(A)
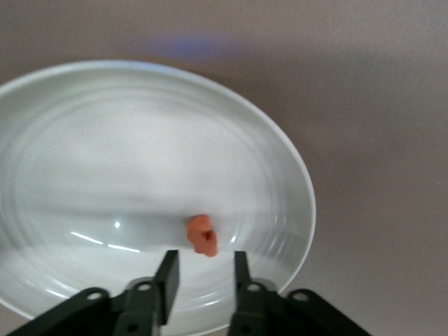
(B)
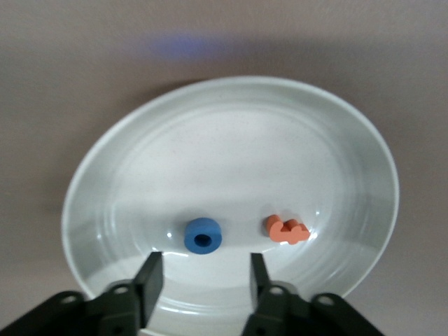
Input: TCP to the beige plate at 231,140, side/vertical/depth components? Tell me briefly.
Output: Roughly 14 millimetres right, 77 millimetres up and 1 millimetre forward.
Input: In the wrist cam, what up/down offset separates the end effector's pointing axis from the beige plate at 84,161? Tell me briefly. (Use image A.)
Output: The beige plate at 84,161 is 65 millimetres up.
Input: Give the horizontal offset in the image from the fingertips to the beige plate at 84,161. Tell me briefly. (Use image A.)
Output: It's 67 millimetres left.
